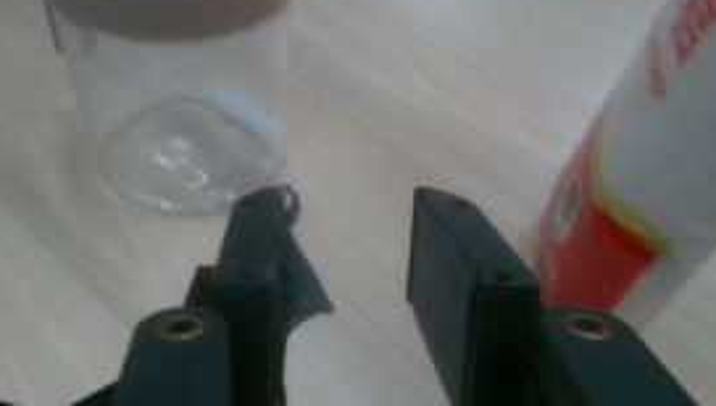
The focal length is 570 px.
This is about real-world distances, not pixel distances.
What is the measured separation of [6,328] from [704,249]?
0.662 ft

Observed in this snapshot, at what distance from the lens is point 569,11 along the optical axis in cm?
37.9

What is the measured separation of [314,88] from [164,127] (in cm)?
11.3

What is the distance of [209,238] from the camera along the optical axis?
0.210 meters

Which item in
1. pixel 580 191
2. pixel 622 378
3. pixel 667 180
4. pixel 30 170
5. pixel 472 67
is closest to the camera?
pixel 622 378

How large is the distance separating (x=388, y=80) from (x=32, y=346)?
20.6cm

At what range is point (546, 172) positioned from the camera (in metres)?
0.265

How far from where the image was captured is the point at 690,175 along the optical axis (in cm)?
14.3

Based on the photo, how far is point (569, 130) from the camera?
290 mm

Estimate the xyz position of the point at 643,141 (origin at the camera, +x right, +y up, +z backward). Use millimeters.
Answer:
(74, 16, -157)

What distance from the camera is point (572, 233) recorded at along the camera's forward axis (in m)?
0.185

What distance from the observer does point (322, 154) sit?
9.93 inches

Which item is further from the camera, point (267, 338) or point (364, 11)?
point (364, 11)

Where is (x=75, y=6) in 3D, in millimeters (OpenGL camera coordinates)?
(-82, 57, -156)

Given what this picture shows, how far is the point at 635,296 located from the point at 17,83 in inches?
10.69

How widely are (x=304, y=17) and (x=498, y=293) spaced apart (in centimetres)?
29.2

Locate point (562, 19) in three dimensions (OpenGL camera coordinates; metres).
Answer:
(0.126, 0.115, -0.370)

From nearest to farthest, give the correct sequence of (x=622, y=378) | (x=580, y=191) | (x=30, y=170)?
(x=622, y=378) < (x=580, y=191) < (x=30, y=170)

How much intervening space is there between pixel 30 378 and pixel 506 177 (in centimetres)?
19.9

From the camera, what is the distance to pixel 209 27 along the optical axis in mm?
160

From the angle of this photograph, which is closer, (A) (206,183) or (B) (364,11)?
(A) (206,183)

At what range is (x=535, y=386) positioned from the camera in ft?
0.234

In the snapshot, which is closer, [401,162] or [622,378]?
[622,378]
